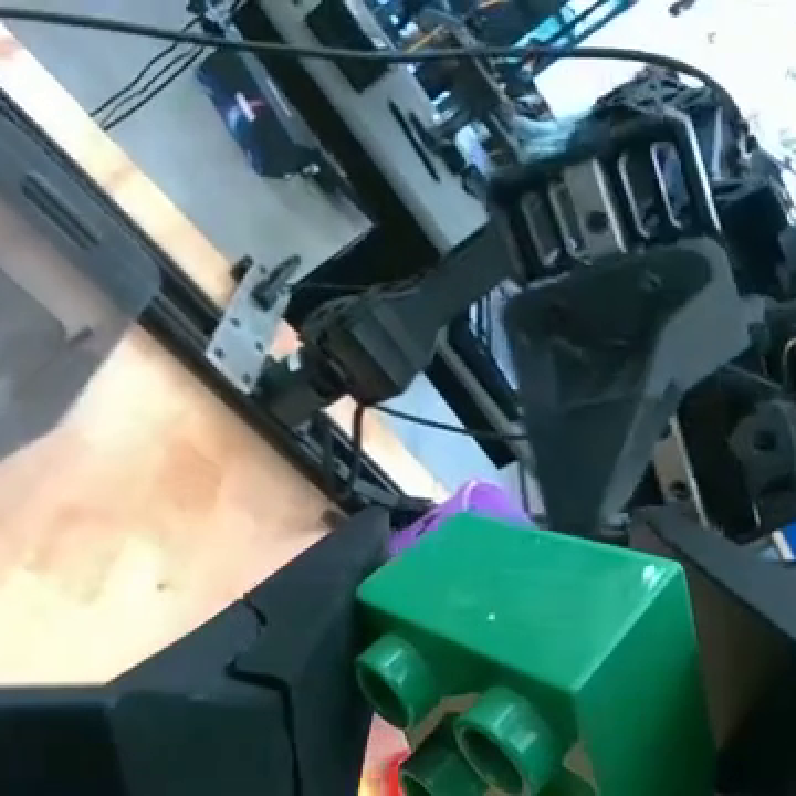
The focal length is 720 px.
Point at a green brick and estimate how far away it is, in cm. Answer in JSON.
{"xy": [527, 648], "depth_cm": 7.0}
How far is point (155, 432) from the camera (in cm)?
50.8
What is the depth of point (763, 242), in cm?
26.5
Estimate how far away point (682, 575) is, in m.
0.076
